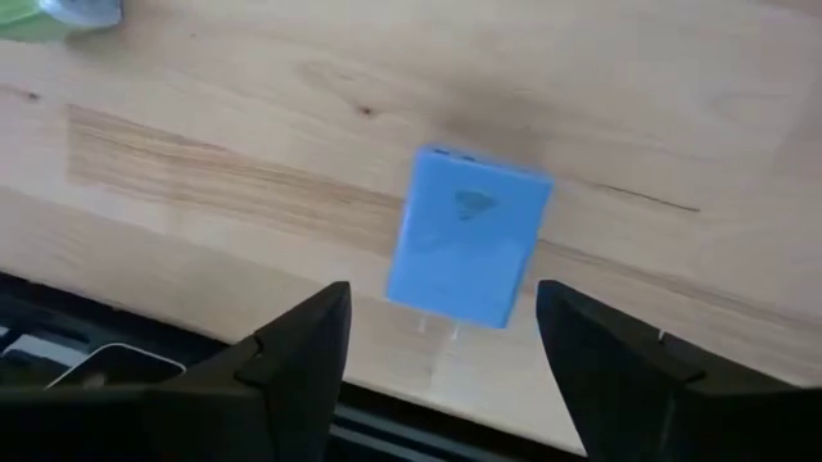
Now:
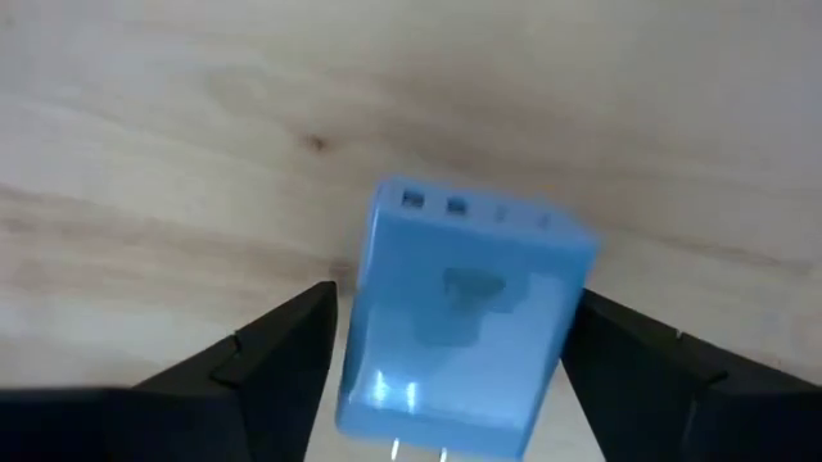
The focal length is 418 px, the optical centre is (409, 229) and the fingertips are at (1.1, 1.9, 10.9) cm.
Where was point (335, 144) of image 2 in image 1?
[377, 113]
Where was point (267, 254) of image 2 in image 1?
[331, 185]
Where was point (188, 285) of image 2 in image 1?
[279, 205]
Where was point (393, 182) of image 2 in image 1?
[423, 142]
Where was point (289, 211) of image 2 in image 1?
[346, 155]
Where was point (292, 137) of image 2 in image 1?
[350, 107]
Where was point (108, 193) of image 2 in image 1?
[233, 139]
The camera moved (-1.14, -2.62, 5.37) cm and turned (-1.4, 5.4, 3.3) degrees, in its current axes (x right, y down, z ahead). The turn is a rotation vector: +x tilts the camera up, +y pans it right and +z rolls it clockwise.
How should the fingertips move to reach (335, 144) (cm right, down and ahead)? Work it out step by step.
In image 1: (377, 113)
Lens distortion: small
Corrected for the turn = (377, 113) rotated by (1.4, -5.4, -3.3) degrees = (330, 104)
Parallax in y = 104 − 144 = -40 px
Pixels from centre = 104 − 229 = -125 px
Depth = (focal length × move down − pixels from centre × move ahead) / parallax = (418 × (-2.62) − (-125) × 5.37) / (-40) = (-1095.16 − (-671.25)) / (-40) = -423.91 / (-40) = 10.6 cm
Right of the camera = (x − centre x) × depth / focal length = (335 − 409) × 10.6 / 418 = -1.9 cm
Down from the camera = (y − centre y) × depth / focal length = (144 − 229) × 10.6 / 418 = -2.2 cm
From the fingertips = (right, down, depth) − fingertips = (-1.9, -2.2, 10.6) − (1.1, 1.9, 10.9) = (-3.0, -4.1, -0.3) cm
Between the fingers? no
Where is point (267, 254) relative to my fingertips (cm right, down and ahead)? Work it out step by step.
In image 1: (331, 185)
Lens distortion: small
Corrected for the turn = (331, 185) rotated by (1.4, -5.4, -3.3) degrees = (286, 179)
Parallax in y = 179 − 254 = -75 px
Pixels from centre = 179 − 229 = -50 px
Depth = (focal length × move down − pixels from centre × move ahead) / parallax = (418 × (-2.62) − (-50) × 5.37) / (-75) = (-1095.16 − (-268.5)) / (-75) = -826.66 / (-75) = 11.0 cm
Right of the camera = (x − centre x) × depth / focal length = (267 − 409) × 11.0 / 418 = -3.7 cm
Down from the camera = (y − centre y) × depth / focal length = (254 − 229) × 11.0 / 418 = 0.7 cm
From the fingertips = (right, down, depth) − fingertips = (-3.7, 0.7, 11.0) − (1.1, 1.9, 10.9) = (-4.8, -1.2, 0.1) cm
Between the fingers? maybe
